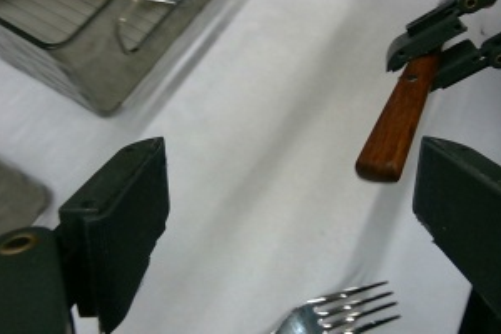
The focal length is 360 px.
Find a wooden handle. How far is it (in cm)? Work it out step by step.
Pixel: (384, 151)
Opposite edges: (383, 109), (418, 121)
Size in the image = √((418 - 383)² + (121 - 109)²) = 37 px
True size ≈ 1.4 cm
Depth = focal length · true size / size in the image = 360 · 1.4 / 37 = 13.6 cm
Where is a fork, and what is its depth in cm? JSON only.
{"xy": [329, 313], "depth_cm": 19.9}
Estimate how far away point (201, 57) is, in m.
0.27
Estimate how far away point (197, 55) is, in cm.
26.6
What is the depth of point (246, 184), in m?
0.23
